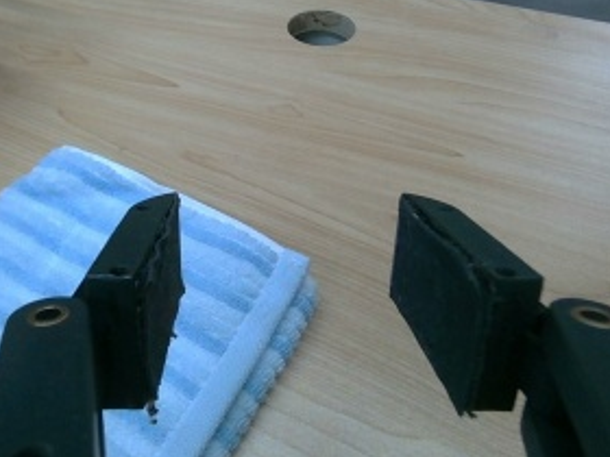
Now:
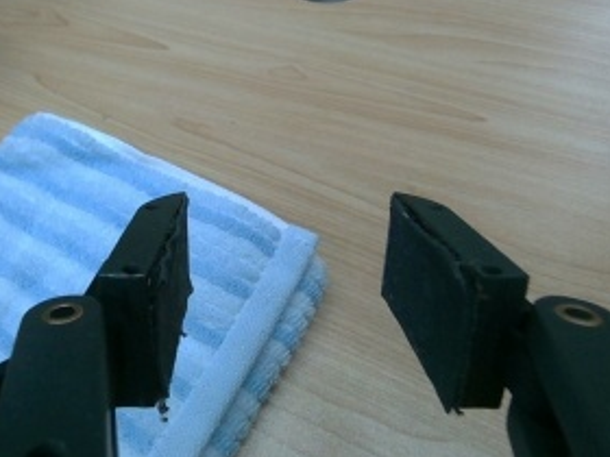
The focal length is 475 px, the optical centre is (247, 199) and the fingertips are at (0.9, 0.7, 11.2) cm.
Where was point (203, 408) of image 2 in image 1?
[209, 406]
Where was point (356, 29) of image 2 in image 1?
[348, 70]
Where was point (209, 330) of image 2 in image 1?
[215, 340]
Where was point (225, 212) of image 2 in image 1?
[229, 237]
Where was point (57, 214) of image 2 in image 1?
[81, 237]
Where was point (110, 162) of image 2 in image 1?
[128, 191]
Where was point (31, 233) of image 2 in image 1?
[59, 254]
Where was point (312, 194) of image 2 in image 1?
[306, 222]
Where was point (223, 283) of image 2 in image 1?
[227, 299]
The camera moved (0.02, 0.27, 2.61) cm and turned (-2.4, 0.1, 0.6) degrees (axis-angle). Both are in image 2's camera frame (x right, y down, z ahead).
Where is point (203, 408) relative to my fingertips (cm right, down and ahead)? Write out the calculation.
Match in image 1: (209, 406)
Lens distortion: small
Corrected for the turn = (209, 406) rotated by (2.4, -0.1, -0.6) degrees = (211, 383)
Disparity in y = 383 − 408 = -25 px
Pixels from centre = 383 − 199 = 184 px
Depth = (focal length × move down − pixels from centre × move ahead) / disparity = (475 × 0.27 − 184 × 2.61) / (-25) = (128.25 − 480.24) / (-25) = -351.99 / (-25) = 14.1 cm
Right of the camera = (x − centre x) × depth / focal length = (203 − 247) × 14.1 / 475 = -1.3 cm
Down from the camera = (y − centre y) × depth / focal length = (408 − 199) × 14.1 / 475 = 6.2 cm
From the fingertips = (right, down, depth) − fingertips = (-1.3, 6.2, 14.1) − (0.9, 0.7, 11.2) = (-2.2, 5.5, 2.9) cm
Would the fingertips close on that exact spot? no
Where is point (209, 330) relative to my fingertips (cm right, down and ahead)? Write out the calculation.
Match in image 1: (215, 340)
Lens distortion: small, but the shift is too small to rely on once the turn is undone
Depth ≈ 15.2 cm
Right of the camera = (x − centre x) × depth / focal length = (209 − 247) × 15.2 / 475 = -1.2 cm
Down from the camera = (y − centre y) × depth / focal length = (330 − 199) × 15.2 / 475 = 4.2 cm
From the fingertips = (right, down, depth) − fingertips = (-1.2, 4.2, 15.2) − (0.9, 0.7, 11.2) = (-2.1, 3.5, 4.0) cm
Would the fingertips close on that exact spot? no
